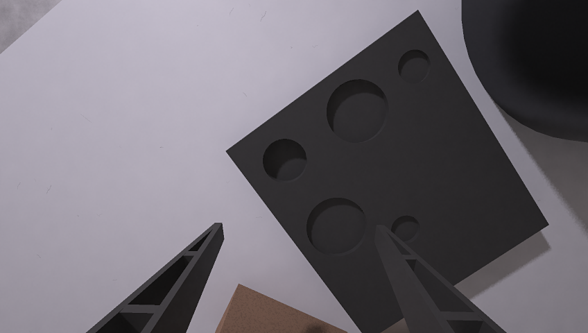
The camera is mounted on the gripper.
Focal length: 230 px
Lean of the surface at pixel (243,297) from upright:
0 degrees
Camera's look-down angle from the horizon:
84 degrees
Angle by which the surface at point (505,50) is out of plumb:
6 degrees
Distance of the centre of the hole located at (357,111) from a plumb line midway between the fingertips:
3.4 inches
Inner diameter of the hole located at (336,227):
2.0 inches
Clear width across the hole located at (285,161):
1.4 inches
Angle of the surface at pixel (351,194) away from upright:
90 degrees
